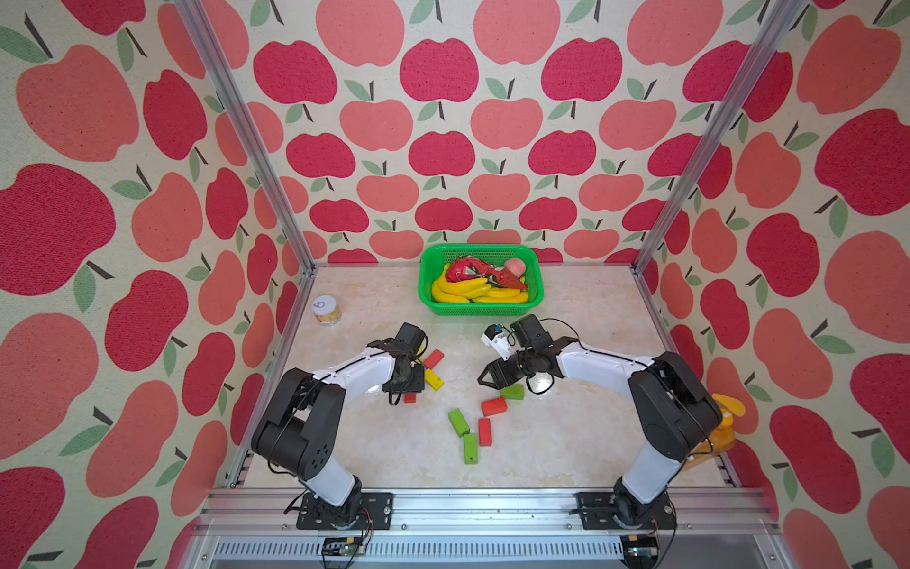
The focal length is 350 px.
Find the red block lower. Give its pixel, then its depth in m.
(485, 425), 0.863 m
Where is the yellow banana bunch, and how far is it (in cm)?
(480, 291), 104.9 cm
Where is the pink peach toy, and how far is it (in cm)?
(518, 266), 113.5 cm
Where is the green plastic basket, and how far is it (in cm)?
(433, 257), 115.3 cm
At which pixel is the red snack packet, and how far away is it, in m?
(461, 269), 1.104 m
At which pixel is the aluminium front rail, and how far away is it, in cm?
(752, 537), 72.9 cm
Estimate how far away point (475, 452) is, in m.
0.823
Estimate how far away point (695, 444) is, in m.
0.479
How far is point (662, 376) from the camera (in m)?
0.537
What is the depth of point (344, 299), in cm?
115.2
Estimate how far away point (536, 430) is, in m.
0.872
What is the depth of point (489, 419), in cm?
87.4
